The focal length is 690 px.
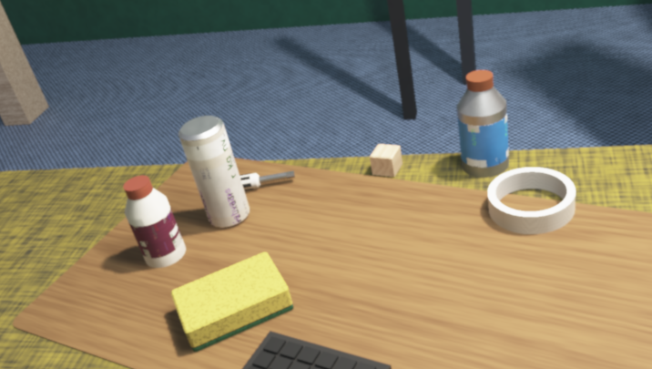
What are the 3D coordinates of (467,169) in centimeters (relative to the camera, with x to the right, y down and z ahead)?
(17.4, -1.8, 84.4)

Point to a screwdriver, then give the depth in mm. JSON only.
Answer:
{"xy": [256, 179], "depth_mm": 895}

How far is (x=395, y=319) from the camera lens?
66.7 centimetres

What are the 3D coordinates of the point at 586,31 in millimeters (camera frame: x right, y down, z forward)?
(1035, -607, 2733)

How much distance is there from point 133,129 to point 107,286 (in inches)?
81.68

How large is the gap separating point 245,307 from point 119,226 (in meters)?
0.30

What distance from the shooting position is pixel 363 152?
2295 millimetres

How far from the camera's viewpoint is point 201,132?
77.6 cm

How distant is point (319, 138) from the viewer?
2.43 meters

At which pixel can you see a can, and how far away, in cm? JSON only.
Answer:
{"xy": [214, 170], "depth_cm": 79.6}

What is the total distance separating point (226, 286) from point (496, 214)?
301 mm

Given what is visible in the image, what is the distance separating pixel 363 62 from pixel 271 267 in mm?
2263

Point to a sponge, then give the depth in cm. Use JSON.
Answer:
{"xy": [231, 301], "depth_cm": 68.7}

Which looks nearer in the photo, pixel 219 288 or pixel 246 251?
pixel 219 288

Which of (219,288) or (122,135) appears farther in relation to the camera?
(122,135)

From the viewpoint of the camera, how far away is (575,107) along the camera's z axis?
228.3cm

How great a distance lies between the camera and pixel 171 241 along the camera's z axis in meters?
0.80

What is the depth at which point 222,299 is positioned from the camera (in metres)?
0.69

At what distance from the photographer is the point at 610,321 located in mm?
616
